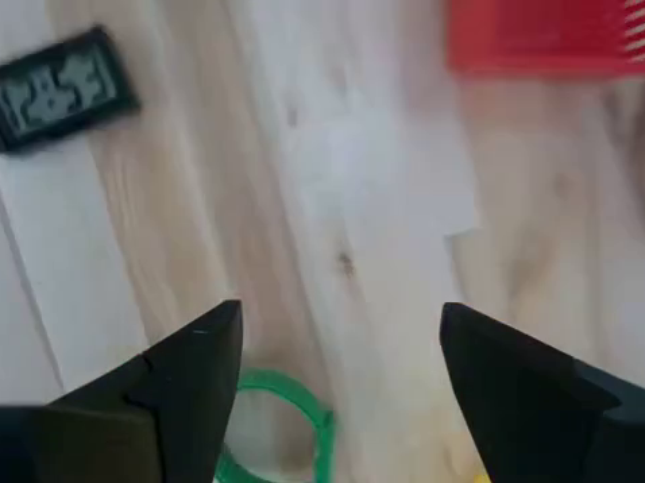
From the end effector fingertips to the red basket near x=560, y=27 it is 19.6 centimetres.
